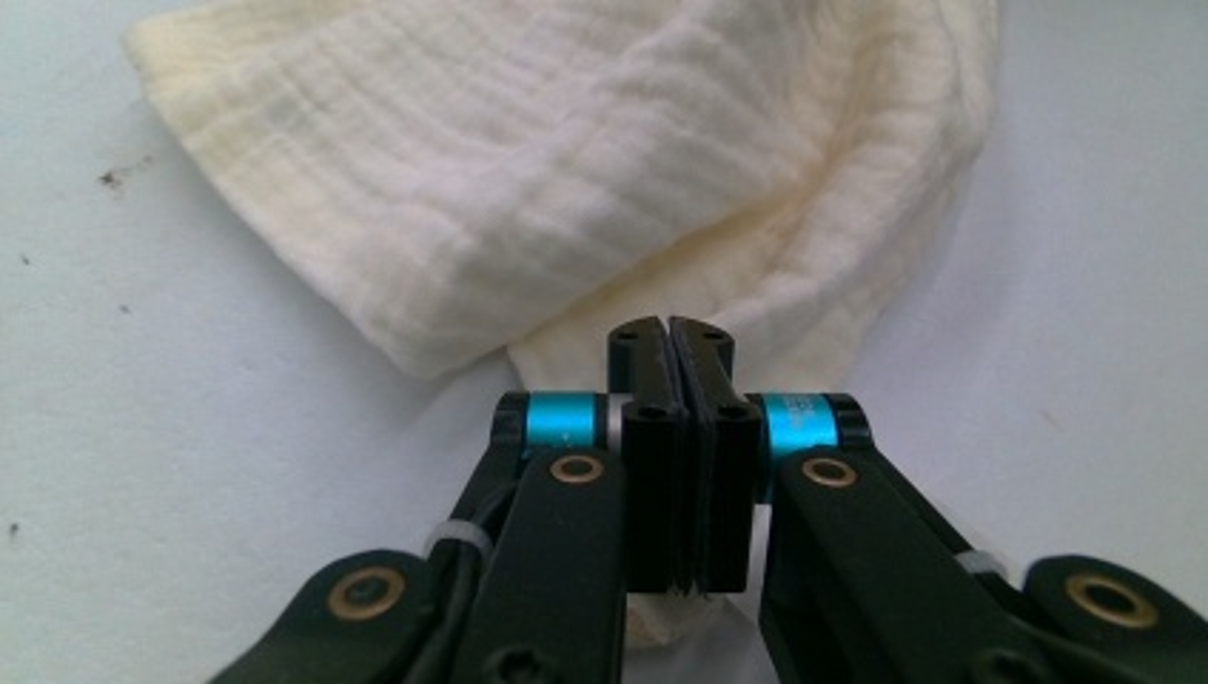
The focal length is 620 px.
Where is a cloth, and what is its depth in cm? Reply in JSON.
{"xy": [531, 172], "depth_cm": 11.2}
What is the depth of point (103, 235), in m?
0.147
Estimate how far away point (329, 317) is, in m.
0.131
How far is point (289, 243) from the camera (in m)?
0.129
